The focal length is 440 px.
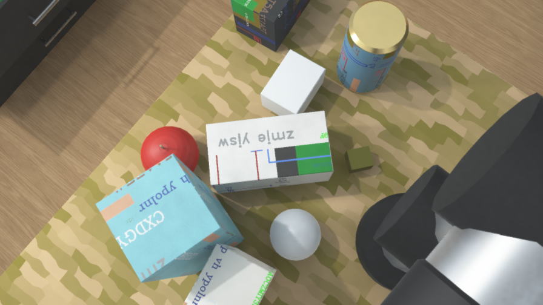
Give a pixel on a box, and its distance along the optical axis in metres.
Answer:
[269, 152], 0.506 metres

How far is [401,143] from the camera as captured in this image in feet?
1.867

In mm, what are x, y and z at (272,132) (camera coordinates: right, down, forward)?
(1, -24, 512)

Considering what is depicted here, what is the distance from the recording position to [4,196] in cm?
139.1

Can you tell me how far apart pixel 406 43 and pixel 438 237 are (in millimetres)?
341

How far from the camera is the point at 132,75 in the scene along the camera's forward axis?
58.25 inches

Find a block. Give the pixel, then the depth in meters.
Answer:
(293, 85), 0.545 meters

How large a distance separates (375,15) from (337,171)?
0.197 m

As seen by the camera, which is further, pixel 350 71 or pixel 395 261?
pixel 350 71

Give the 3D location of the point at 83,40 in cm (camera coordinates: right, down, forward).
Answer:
(-65.3, -39.2, 151.7)

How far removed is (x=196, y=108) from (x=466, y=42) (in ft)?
3.965

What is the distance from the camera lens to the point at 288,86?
545 mm

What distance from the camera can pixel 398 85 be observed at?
1.931ft

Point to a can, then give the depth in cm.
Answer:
(371,45), 47.1 cm

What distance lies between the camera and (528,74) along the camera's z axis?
4.727 feet

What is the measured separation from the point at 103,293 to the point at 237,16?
38.9cm

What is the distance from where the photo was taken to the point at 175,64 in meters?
1.485

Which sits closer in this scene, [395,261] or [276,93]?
[395,261]

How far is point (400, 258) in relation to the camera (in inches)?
14.90

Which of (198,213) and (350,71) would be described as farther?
(350,71)
